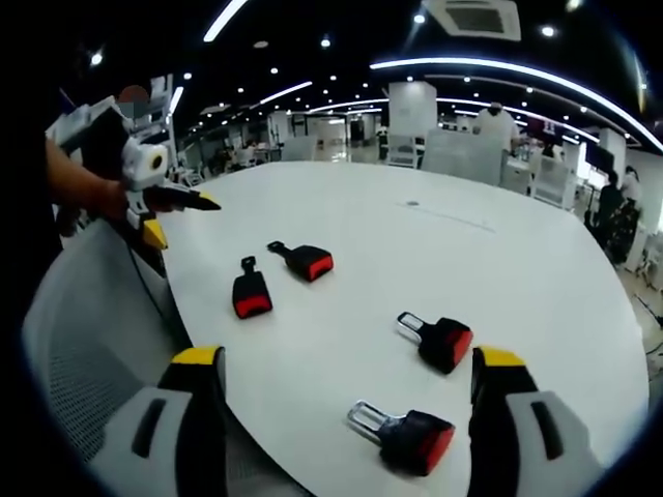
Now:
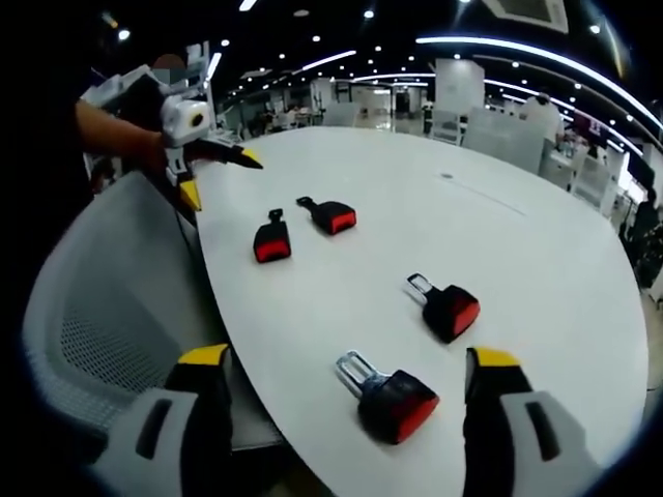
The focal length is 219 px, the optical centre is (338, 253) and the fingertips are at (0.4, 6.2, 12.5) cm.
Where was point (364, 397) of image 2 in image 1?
[383, 442]
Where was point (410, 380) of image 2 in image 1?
[424, 417]
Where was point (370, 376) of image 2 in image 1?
[384, 421]
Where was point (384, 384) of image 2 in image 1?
[401, 426]
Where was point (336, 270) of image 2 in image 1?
[322, 319]
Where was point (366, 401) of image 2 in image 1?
[386, 445]
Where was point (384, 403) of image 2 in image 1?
[406, 442]
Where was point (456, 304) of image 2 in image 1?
[450, 335]
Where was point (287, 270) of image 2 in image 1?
[272, 325]
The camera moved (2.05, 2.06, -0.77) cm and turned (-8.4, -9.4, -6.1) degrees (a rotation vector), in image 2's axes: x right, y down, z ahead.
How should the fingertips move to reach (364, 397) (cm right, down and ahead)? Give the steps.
Match in image 1: (383, 442)
Lens distortion: too large to triangulate
Depth ≈ 13.8 cm
Right of the camera ≈ 1.9 cm
Down from the camera ≈ 10.8 cm
Offset = (right, down, depth) - fingertips = (1.9, 10.8, 13.8) - (0.4, 6.2, 12.5) = (1.5, 4.6, 1.3) cm
Between the fingers? no
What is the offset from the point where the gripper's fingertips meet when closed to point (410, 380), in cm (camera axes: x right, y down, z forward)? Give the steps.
Match in image 1: (424, 417)
Lens distortion: too large to triangulate
Depth ≈ 13.8 cm
Right of the camera ≈ 5.4 cm
Down from the camera ≈ 9.5 cm
Offset = (right, down, depth) - fingertips = (5.4, 9.5, 13.8) - (0.4, 6.2, 12.5) = (5.0, 3.3, 1.3) cm
Between the fingers? no
